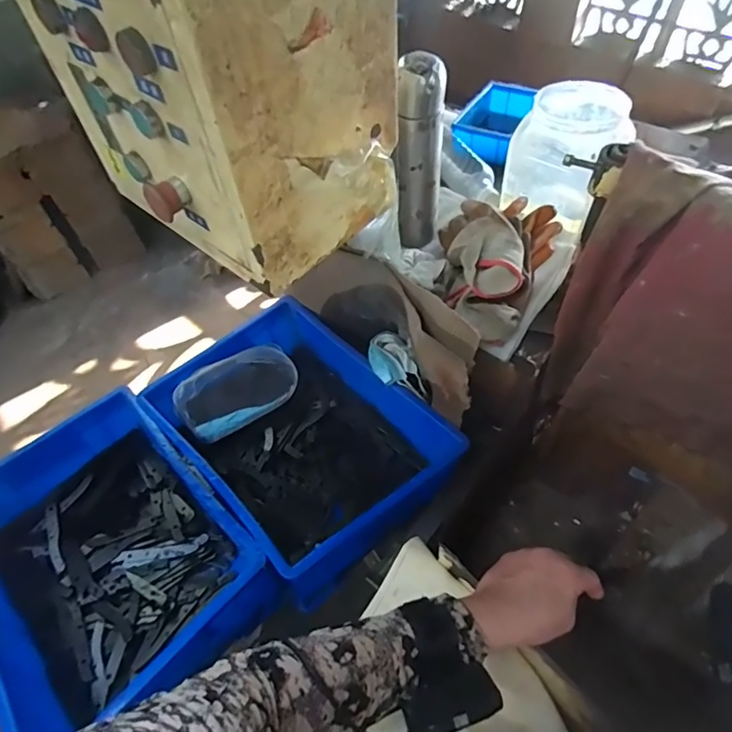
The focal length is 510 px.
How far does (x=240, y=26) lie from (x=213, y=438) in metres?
0.608

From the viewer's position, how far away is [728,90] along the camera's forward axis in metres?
1.924

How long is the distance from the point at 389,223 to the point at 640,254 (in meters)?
0.272

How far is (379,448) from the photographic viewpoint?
807 mm

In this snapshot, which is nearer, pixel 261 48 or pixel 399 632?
pixel 261 48

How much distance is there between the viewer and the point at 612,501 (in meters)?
0.717

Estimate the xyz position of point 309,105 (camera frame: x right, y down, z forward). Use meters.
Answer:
(-0.046, -0.214, 0.416)

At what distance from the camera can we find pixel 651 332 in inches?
19.11

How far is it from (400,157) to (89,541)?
692mm

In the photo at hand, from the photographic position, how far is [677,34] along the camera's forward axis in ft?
6.361

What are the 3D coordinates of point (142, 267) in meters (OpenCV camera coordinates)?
(-0.878, -0.389, 1.996)

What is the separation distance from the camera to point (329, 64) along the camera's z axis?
40.9 centimetres

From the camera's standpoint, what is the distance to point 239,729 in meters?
0.306

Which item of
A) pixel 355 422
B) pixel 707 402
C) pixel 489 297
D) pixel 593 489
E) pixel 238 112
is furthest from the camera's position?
pixel 355 422

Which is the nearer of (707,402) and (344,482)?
(707,402)

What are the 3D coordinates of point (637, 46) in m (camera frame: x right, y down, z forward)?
(1.094, -1.287, 2.046)

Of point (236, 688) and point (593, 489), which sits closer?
point (236, 688)

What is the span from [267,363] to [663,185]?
23.60 inches

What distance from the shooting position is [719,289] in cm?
44.9

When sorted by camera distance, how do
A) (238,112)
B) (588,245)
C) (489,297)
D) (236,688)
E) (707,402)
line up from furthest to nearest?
(489,297)
(588,245)
(707,402)
(238,112)
(236,688)

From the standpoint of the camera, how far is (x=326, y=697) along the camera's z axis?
13.89 inches

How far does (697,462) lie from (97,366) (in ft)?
5.940

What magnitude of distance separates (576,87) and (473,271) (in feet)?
1.049
